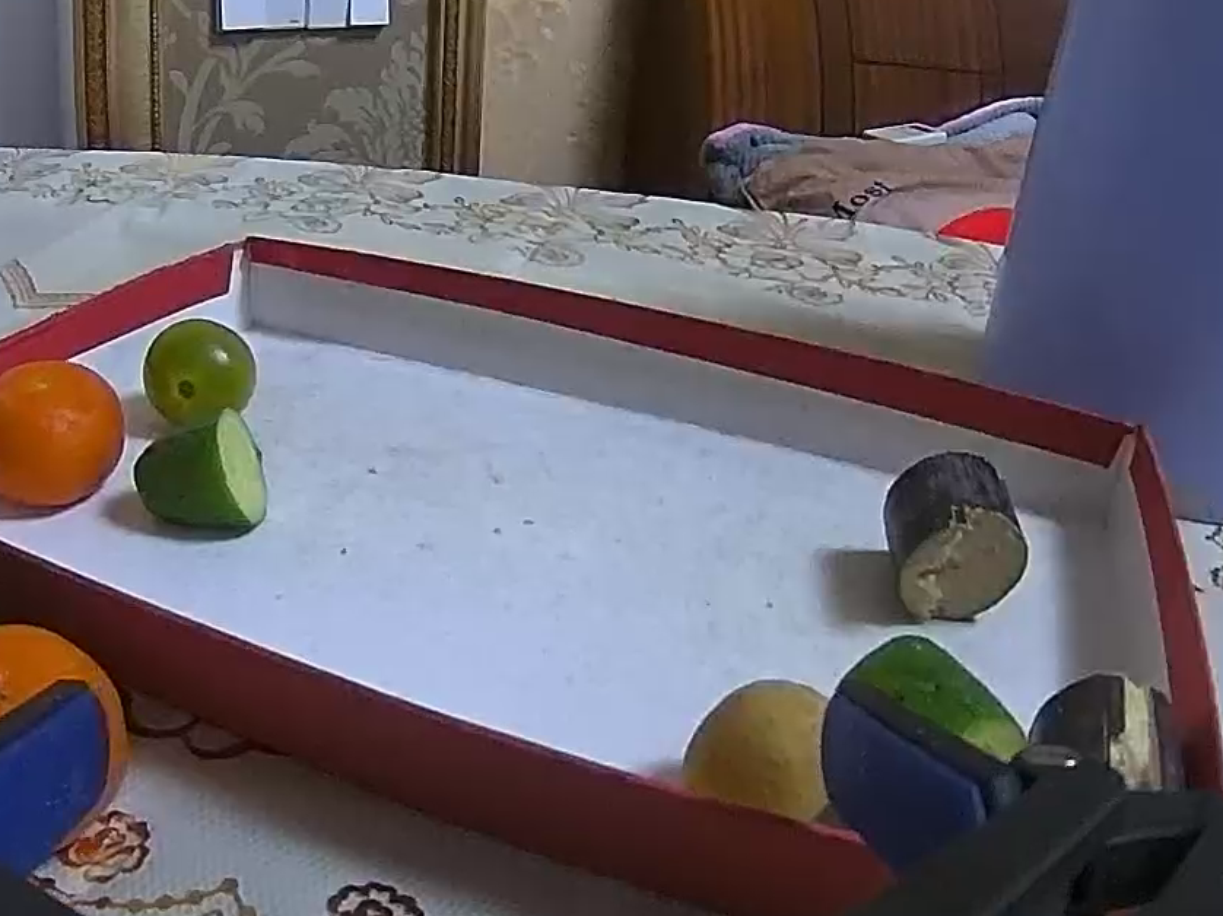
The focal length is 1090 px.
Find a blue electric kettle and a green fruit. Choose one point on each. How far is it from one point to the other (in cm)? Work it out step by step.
Blue electric kettle: at (1188, 280), depth ≈ 29.5 cm
Green fruit: at (199, 366), depth ≈ 31.5 cm
Gap in the image plane ≈ 31.5 cm
Depth gap = 31.5 − 29.5 = 2.0 cm
Straight-line distance = √(gap in the image plane² + depth gap²) = √(31.5² + 2.0²) = 31.6 cm
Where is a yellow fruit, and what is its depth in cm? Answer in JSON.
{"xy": [758, 741], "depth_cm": 18.0}
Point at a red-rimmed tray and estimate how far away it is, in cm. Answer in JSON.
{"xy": [555, 518], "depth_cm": 29.2}
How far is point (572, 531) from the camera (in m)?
0.29
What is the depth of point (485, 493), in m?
0.30
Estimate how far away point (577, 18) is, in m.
1.17
